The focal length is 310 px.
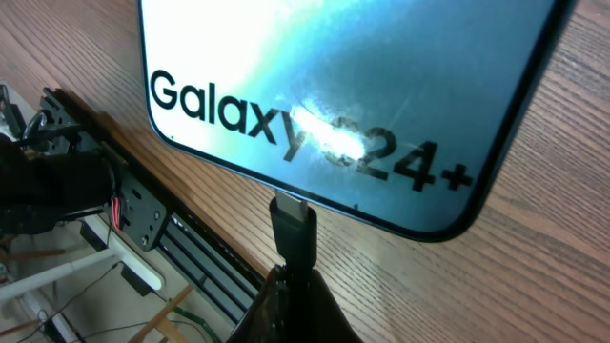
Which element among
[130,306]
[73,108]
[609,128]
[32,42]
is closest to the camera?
[609,128]

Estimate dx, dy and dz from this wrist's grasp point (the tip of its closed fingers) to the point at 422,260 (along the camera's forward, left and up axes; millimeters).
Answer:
(159, -99, -40)

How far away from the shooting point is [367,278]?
10.82 inches

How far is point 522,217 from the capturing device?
0.725 feet

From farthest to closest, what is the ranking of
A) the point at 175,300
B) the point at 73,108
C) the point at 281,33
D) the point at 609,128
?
the point at 175,300, the point at 73,108, the point at 609,128, the point at 281,33

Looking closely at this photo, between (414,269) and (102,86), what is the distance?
1.327 ft

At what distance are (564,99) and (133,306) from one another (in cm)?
210.4

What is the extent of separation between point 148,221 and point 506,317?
346 millimetres

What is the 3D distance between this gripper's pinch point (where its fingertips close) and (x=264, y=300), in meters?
0.03

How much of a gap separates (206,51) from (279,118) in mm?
20

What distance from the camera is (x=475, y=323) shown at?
0.24m

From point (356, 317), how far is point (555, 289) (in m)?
0.15

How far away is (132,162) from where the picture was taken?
355 millimetres

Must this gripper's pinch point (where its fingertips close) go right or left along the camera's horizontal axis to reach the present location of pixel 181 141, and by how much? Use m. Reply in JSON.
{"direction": "left", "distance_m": 0.028}

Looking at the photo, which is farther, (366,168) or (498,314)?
(498,314)

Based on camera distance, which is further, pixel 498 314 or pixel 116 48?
pixel 116 48

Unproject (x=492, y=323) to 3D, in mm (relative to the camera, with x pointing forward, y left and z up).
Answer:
(240, -149, -120)

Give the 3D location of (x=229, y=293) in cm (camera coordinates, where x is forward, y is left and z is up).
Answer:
(32.0, 7.6, -12.9)

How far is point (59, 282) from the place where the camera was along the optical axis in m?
2.05

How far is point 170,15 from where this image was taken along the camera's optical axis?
0.06 meters

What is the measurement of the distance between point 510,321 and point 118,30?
1.568ft

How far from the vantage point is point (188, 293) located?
4.854ft

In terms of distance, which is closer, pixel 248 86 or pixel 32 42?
pixel 248 86

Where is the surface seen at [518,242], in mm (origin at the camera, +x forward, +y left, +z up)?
(224, -158, -53)

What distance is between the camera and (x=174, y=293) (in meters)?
1.61

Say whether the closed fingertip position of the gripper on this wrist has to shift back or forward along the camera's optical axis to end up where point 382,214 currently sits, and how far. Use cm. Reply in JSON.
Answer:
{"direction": "back", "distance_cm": 4.0}

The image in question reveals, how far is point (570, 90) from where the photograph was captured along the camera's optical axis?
0.20 meters
